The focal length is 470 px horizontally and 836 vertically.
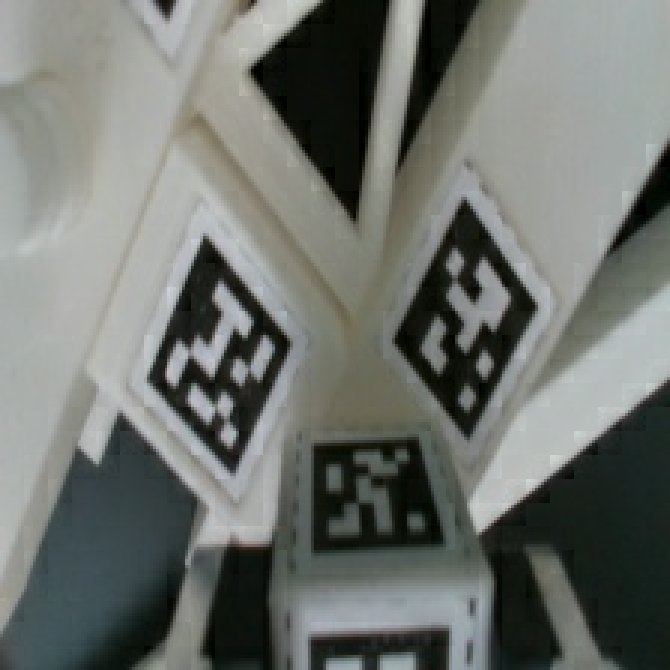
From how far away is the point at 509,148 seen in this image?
0.103 m

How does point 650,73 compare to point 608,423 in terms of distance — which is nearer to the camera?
point 650,73

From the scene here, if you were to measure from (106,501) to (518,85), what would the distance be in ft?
0.600

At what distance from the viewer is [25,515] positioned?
112 mm

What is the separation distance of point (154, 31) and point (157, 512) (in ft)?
0.460

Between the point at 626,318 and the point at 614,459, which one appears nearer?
the point at 626,318

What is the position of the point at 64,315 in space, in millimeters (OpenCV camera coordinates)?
(-60, -2, 103)

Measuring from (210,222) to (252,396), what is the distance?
0.024 m

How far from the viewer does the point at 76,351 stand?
0.104m

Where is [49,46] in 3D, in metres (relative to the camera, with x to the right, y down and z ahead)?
(-0.057, -0.031, 0.093)

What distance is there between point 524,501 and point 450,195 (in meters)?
0.129

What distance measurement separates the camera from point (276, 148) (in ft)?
0.353

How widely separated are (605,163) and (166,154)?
0.095 meters

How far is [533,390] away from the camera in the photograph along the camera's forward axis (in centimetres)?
17.0

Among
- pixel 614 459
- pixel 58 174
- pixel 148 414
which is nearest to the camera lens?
pixel 58 174

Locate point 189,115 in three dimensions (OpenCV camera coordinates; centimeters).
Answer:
(-3.3, -2.6, 10.3)

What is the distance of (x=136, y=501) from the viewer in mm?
201

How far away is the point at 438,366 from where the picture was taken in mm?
110

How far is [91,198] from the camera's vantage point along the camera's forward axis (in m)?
0.098

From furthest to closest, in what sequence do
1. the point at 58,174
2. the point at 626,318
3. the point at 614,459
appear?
the point at 614,459
the point at 626,318
the point at 58,174

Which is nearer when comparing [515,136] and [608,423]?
[515,136]

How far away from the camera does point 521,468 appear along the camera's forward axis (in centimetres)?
17.5
